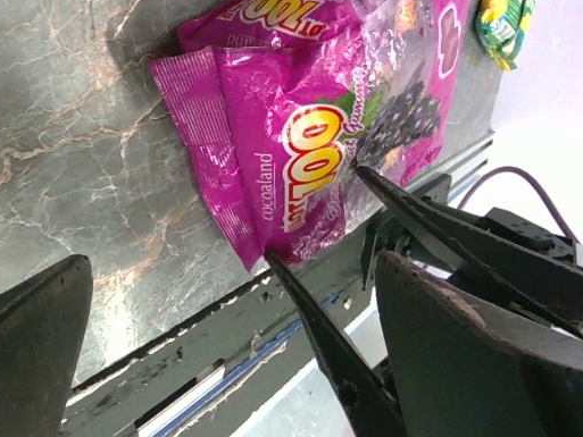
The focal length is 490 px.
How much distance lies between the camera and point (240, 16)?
0.187 m

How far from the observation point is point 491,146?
74.9 centimetres

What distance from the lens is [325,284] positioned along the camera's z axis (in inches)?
15.73

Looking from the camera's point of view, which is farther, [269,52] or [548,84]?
[548,84]

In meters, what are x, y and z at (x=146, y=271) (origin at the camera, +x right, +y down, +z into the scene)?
(-0.068, 0.025, 0.224)

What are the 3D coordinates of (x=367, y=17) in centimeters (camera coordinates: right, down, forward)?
(2.9, -7.9, 19.4)

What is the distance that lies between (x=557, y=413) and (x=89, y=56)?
164 mm

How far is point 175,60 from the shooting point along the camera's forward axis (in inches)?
6.85

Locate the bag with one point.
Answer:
[327, 99]

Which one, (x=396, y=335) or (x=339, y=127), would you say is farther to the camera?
(x=339, y=127)

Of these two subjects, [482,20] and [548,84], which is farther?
[548,84]

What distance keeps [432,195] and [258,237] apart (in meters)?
0.345

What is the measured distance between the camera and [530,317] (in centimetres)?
19.8

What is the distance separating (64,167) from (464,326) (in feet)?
0.464

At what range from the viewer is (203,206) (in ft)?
0.800

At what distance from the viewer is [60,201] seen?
0.173m

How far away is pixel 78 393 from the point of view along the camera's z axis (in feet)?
0.697

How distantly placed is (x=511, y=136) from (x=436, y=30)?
55.7 centimetres
